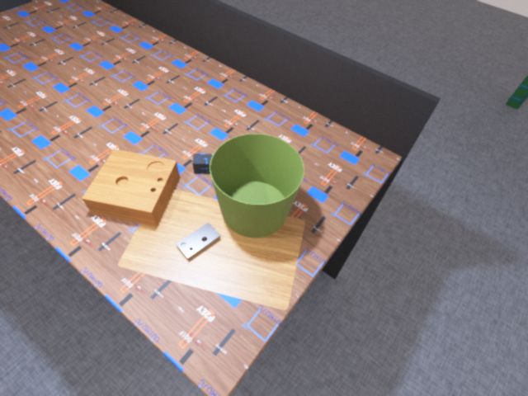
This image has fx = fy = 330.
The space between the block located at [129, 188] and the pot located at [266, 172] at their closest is 0.124 m.
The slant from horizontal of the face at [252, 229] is 83°.
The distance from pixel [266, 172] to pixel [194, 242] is 0.250 m.
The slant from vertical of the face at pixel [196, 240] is 89°.
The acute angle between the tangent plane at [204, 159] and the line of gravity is 88°.
